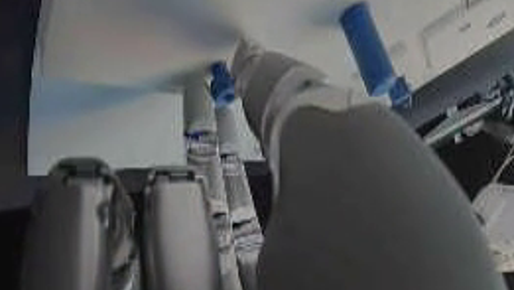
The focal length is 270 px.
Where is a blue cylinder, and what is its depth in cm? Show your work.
Location: (371, 56)
Opposite edges: (352, 6), (385, 92)
Apparent size = √((385 - 352)² + (92 - 6)²) = 92 px
Physical size ≈ 4.1 cm
Depth = focal length × physical size / apparent size = 270 × 4.1 / 92 = 12.0 cm
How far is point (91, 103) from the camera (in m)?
0.11
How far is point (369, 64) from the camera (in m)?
0.12
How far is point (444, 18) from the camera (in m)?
0.18
